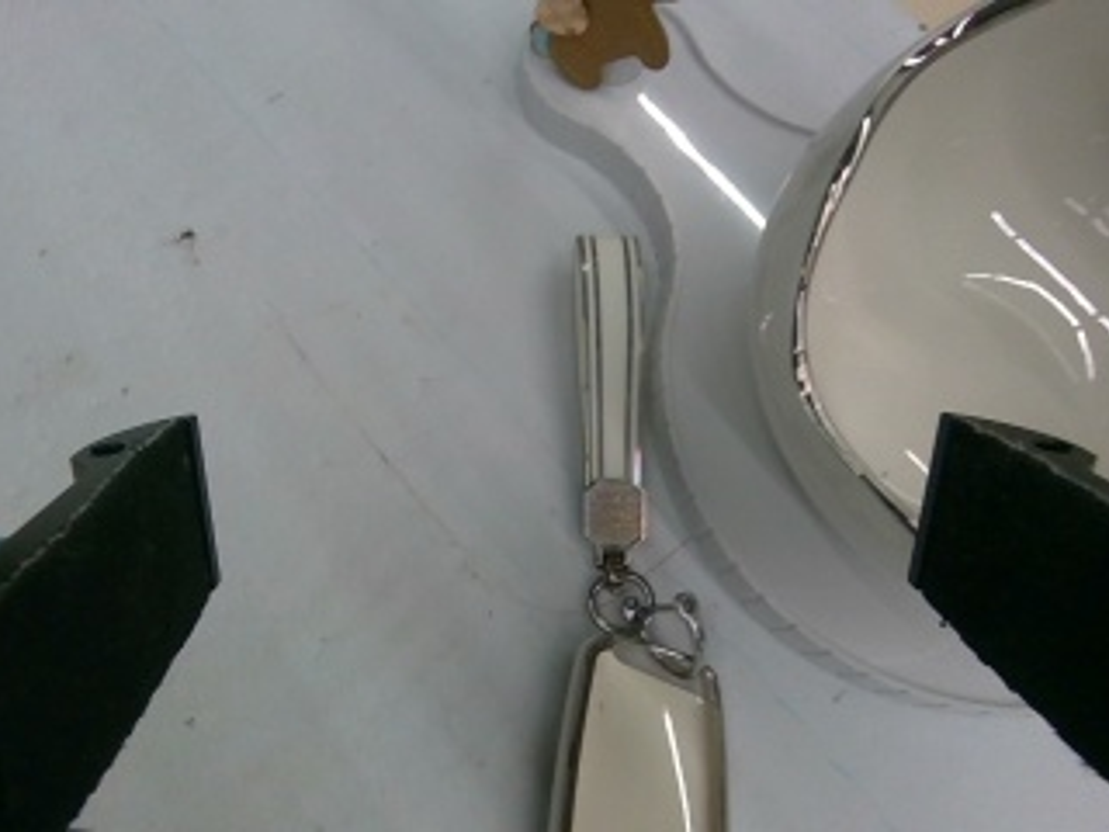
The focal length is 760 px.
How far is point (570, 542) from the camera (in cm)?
20.5
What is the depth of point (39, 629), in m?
0.063
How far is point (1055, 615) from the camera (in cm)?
7.6
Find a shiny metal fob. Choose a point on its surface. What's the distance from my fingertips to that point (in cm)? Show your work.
Where the fingertips would meet: pixel (540, 459), depth ≈ 11.2 cm
Shiny metal fob: pixel (642, 754), depth ≈ 18.2 cm
Ahead = object depth - fingertip depth = 18.2 - 11.2 = 7.0 cm
Right of the fingertips ≈ 3.0 cm
Down from the fingertips ≈ 7.6 cm
Distance = sqrt(ahead^2 + right^2 + down^2) = sqrt(7.0^2 + 3.0^2 + 7.6^2) = 10.8 cm
